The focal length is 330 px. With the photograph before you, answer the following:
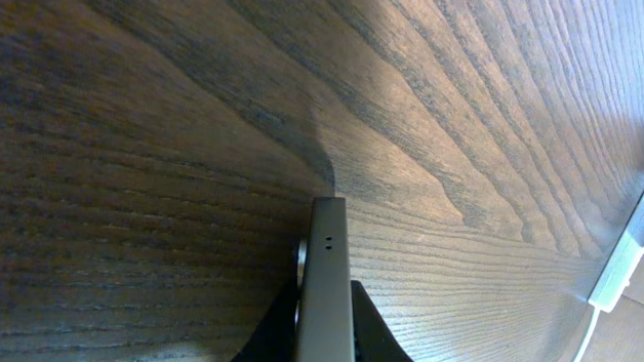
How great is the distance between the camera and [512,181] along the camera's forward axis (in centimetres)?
16.8

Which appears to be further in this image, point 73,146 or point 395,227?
point 395,227

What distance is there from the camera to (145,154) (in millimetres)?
61

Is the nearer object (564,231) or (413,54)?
(413,54)

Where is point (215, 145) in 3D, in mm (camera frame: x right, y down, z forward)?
(-22, -7, 69)

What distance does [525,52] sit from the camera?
13.3 centimetres

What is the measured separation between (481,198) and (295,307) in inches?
4.41

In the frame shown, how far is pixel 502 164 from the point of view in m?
0.155

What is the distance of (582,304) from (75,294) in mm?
617

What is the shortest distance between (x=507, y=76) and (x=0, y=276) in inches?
6.20

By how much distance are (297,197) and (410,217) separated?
2.09 inches

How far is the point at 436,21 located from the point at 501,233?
13.4 cm

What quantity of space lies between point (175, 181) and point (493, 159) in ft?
0.438

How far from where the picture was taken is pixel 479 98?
12.4cm

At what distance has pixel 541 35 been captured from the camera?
136 mm

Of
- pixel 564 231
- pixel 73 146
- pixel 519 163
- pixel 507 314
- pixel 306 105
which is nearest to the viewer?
pixel 73 146

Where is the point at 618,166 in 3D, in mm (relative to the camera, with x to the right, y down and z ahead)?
(283, -14, 312)

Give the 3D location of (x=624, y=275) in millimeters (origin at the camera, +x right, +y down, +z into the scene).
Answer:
(427, 133, 462)

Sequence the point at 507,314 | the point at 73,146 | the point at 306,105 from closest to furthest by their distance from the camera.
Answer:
the point at 73,146, the point at 306,105, the point at 507,314

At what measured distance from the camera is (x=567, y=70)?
0.165m

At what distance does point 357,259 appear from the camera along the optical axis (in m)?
0.111

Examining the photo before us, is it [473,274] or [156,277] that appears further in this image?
[473,274]

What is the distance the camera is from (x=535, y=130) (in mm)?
165
